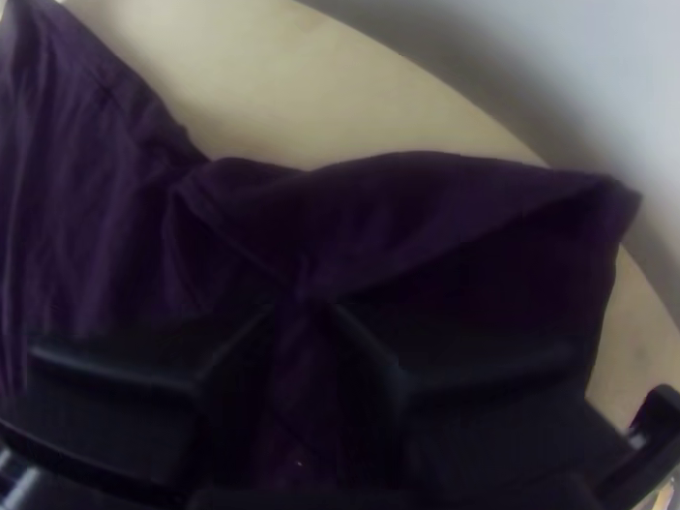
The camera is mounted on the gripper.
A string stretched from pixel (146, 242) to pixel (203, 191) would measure 3.7cm.
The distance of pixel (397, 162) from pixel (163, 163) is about 10.8cm.
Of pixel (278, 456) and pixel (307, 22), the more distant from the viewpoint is pixel (307, 22).
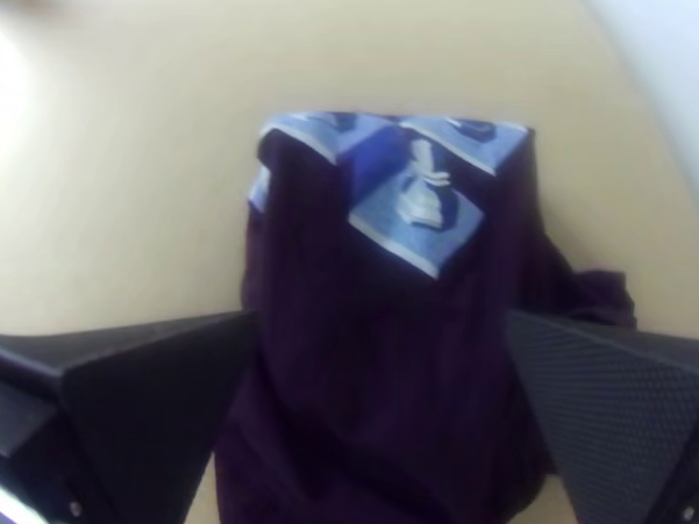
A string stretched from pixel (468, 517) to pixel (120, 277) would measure 22.6cm.
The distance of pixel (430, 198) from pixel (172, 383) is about 13.2cm.
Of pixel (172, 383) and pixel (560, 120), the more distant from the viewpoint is pixel (560, 120).
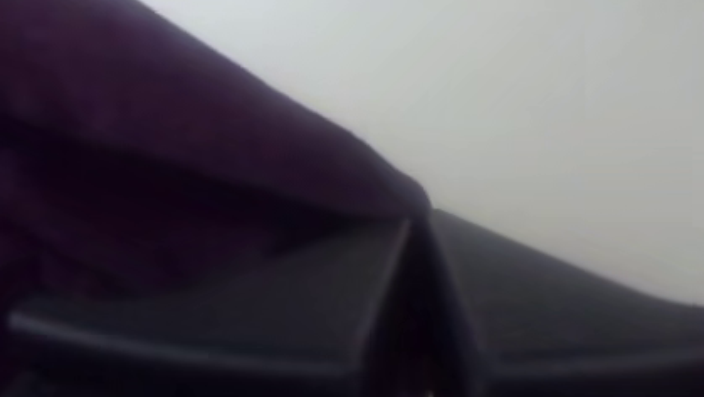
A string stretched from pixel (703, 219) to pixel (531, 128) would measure 30.9cm.
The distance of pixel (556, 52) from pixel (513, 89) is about 8.5cm.
